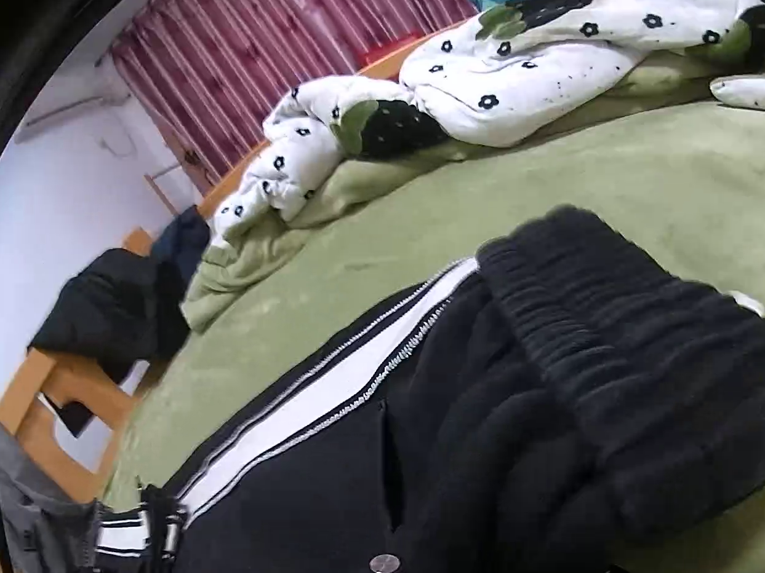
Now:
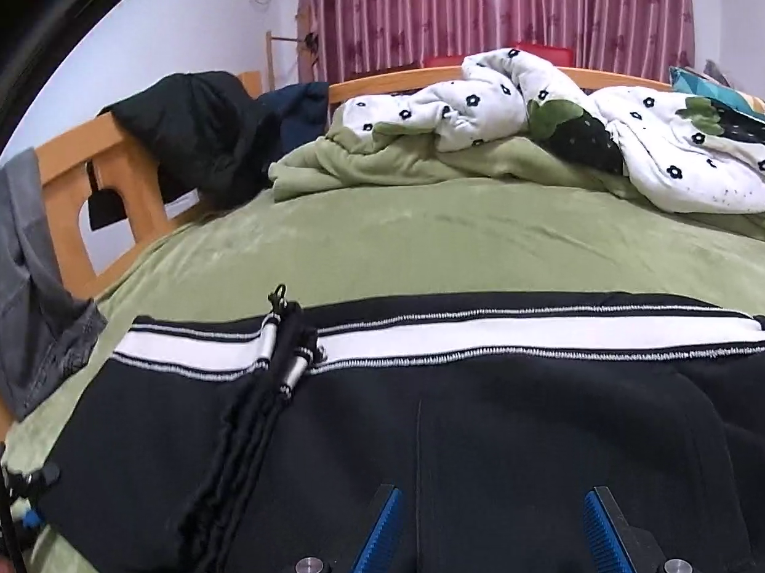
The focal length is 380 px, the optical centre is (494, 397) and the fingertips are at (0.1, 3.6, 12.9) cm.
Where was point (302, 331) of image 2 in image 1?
[162, 503]
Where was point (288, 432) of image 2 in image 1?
out of view
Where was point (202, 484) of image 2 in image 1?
out of view
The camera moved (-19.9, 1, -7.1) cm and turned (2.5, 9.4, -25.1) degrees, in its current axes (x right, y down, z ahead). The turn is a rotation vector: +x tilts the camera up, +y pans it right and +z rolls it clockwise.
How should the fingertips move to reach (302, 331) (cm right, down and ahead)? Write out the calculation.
Match in image 1: (162, 503)
Lens distortion: too large to triangulate
Depth ≈ 24.2 cm
Right of the camera ≈ -13.6 cm
Down from the camera ≈ -4.7 cm
From the fingertips = (right, down, depth) - fingertips = (-13.6, -4.7, 24.2) - (0.1, 3.6, 12.9) = (-13.7, -8.3, 11.3) cm
Would closing now pinch that exact spot? no
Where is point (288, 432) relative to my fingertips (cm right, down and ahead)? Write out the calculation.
Match in image 1: out of view, so can't triangulate
Depth ≈ 20.7 cm
Right of the camera ≈ -12.6 cm
Down from the camera ≈ 2.1 cm
From the fingertips = (right, down, depth) - fingertips = (-12.6, 2.1, 20.7) - (0.1, 3.6, 12.9) = (-12.7, -1.5, 7.8) cm
Would closing now pinch that exact spot? no
